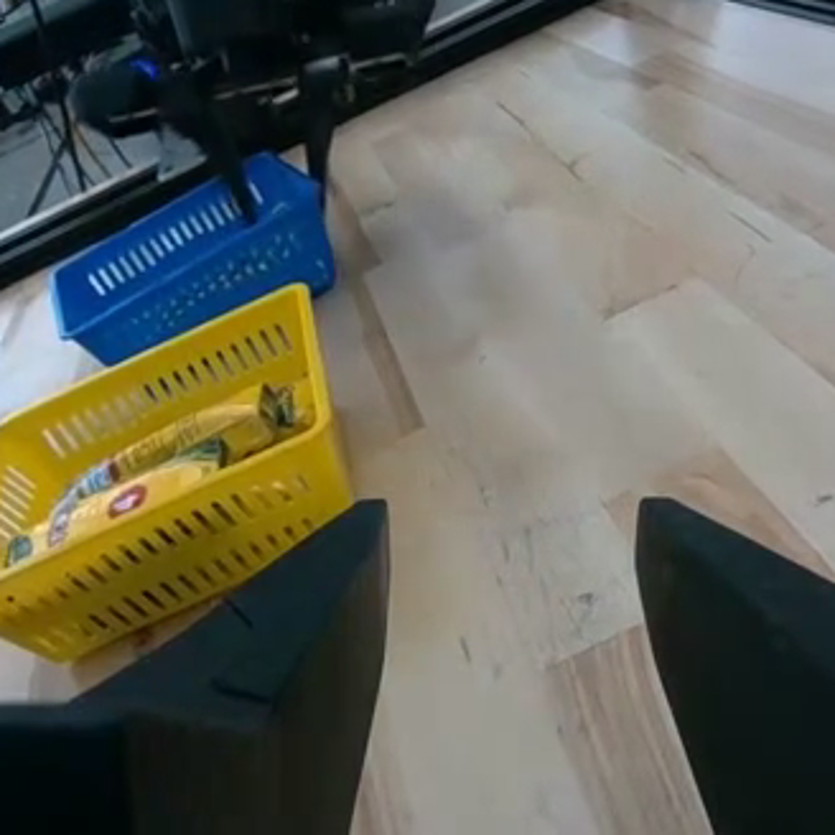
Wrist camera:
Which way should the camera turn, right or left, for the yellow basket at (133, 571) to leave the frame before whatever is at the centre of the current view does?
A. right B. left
A
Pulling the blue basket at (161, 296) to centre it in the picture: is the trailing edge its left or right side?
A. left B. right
A
